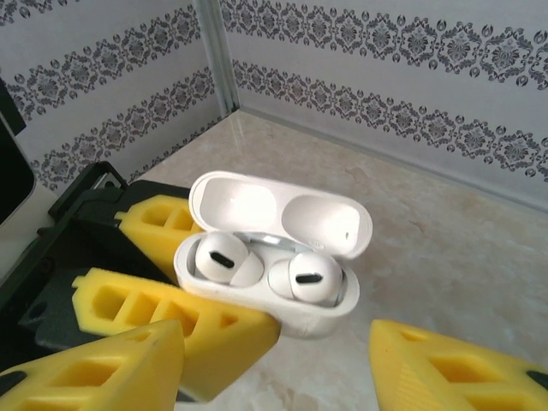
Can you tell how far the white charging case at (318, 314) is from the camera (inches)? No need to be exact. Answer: 4 in.
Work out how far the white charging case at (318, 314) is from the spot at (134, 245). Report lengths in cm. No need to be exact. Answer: 7 cm.
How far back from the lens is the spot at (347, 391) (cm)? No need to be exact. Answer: 37 cm.
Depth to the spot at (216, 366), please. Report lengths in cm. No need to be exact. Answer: 10 cm.
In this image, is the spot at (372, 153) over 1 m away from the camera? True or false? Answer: False.
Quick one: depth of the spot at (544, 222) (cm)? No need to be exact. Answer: 50 cm.
